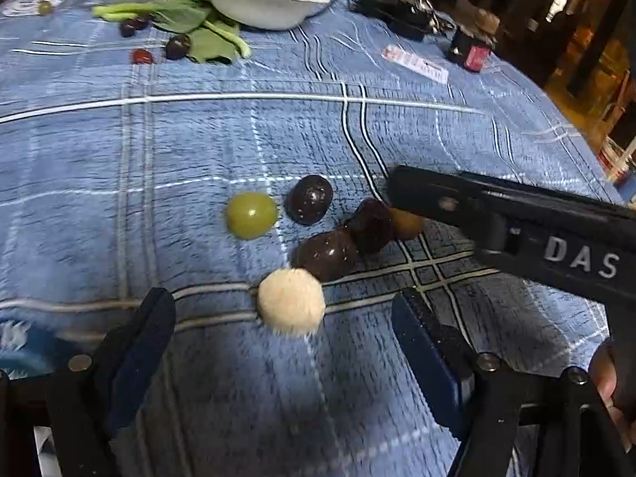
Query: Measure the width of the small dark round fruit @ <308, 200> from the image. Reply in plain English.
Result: About 2.1 cm.
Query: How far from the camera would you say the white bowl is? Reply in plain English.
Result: The depth is 30.6 cm.
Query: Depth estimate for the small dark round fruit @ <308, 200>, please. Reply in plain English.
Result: That's 17.8 cm.
